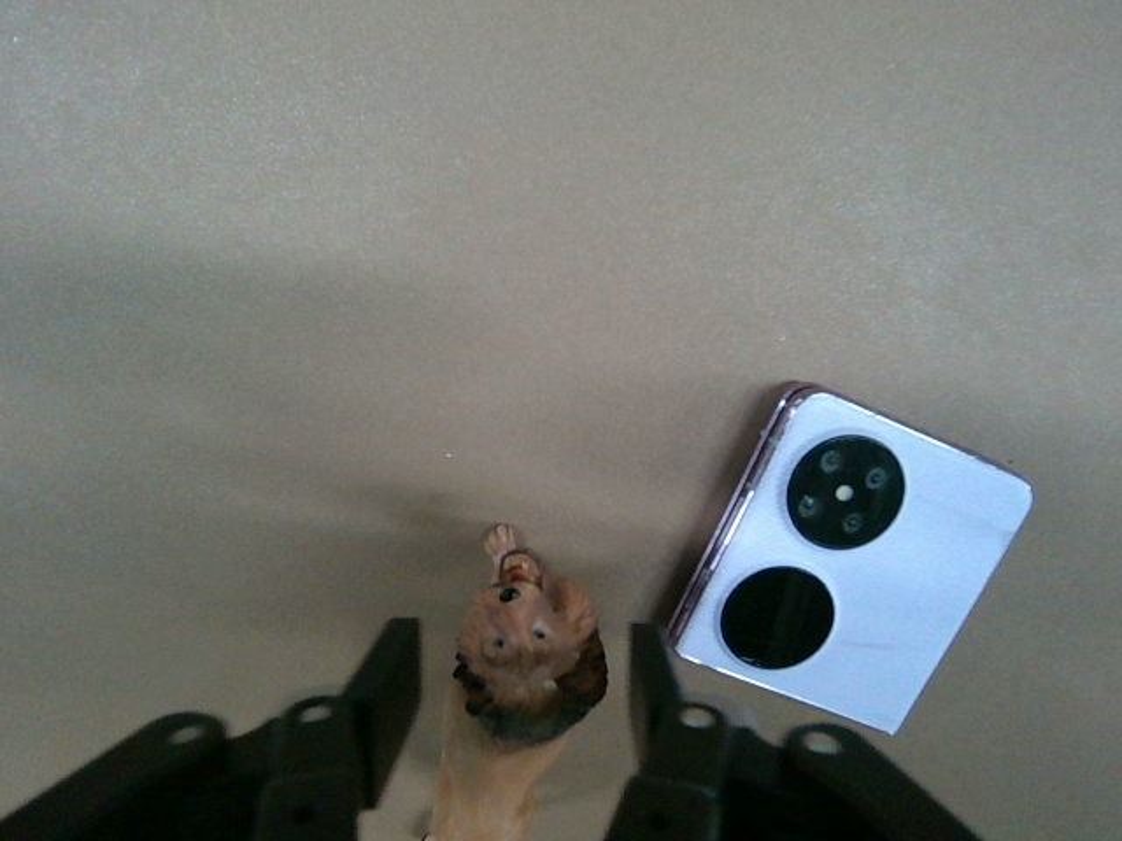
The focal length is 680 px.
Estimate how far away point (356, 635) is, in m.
0.201
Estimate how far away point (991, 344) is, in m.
0.185
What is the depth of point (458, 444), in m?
0.189
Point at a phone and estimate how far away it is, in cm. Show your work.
Position in the image: (863, 535)
Opposite edges: (786, 694), (916, 430)
Size in pixels = √((916 − 786)² + (694 − 430)²) = 294 px
True size ≈ 8.2 cm
Distance = focal length × true size ÷ size in pixels = 680 × 8.2 ÷ 294 = 19.0 cm
